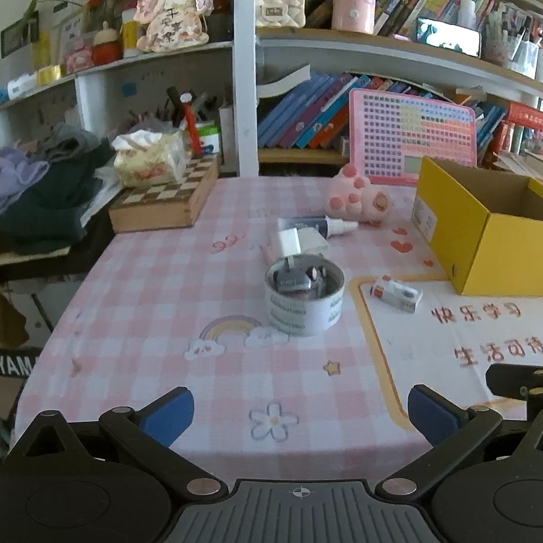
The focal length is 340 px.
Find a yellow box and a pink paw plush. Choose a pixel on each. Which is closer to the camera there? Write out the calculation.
Yellow box: at (499, 232), depth ≈ 32.8 cm
Pink paw plush: at (355, 200), depth ≈ 48.0 cm
Comparison: 32.8 < 48.0
Closer: yellow box
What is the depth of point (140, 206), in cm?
46.9
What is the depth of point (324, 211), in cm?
55.0
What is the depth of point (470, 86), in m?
0.726
